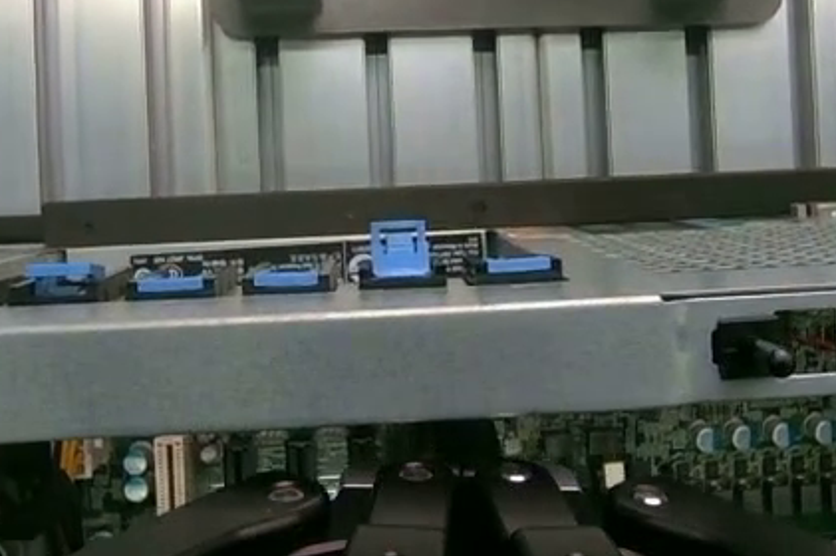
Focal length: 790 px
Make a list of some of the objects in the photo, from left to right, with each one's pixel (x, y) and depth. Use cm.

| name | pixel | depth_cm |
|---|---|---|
| blue plastic clip | [292, 277] | 13.8 |
| blue plastic clip | [400, 249] | 15.1 |
| blue plastic clip | [537, 263] | 14.0 |

